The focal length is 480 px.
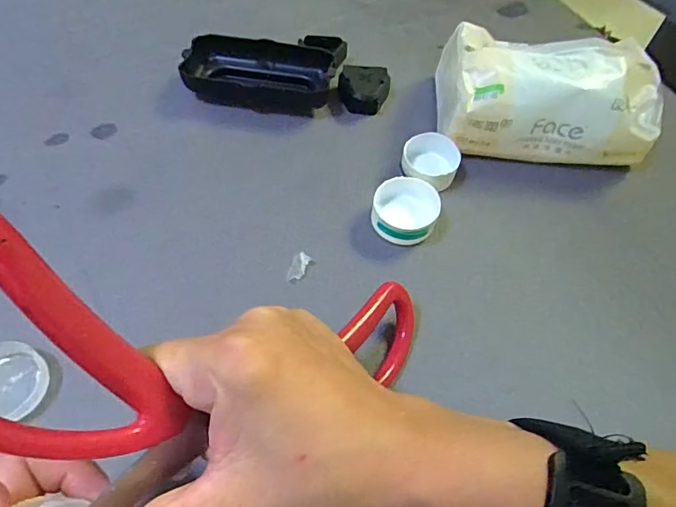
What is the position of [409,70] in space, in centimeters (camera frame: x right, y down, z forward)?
(6.0, -15.3, 39.7)

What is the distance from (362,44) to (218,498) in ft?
1.25

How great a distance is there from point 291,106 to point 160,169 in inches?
4.25

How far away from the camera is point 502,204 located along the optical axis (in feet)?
1.07

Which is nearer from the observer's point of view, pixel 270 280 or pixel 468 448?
pixel 468 448

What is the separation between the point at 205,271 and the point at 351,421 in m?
0.16

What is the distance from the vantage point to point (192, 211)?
0.31 m

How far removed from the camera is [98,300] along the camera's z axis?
27.5cm

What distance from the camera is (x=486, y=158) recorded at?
343 millimetres

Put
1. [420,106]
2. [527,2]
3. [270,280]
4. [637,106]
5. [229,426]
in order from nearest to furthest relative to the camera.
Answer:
[229,426] < [270,280] < [637,106] < [420,106] < [527,2]

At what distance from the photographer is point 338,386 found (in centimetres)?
17.1

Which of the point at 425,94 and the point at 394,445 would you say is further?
the point at 425,94

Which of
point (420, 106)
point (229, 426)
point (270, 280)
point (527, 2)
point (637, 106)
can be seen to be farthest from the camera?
point (527, 2)

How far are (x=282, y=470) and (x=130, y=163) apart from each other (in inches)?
10.04

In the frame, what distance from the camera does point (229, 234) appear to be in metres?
0.30

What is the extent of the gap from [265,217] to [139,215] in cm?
8.1

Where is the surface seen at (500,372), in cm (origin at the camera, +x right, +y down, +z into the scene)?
(9.1, 6.7, 26.8)

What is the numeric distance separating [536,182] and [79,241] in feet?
1.01

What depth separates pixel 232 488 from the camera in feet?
0.49

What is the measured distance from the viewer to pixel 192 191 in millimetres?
318

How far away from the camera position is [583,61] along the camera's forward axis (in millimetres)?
312

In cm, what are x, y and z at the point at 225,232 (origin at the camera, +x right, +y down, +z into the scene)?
(-7.2, -1.3, 30.4)
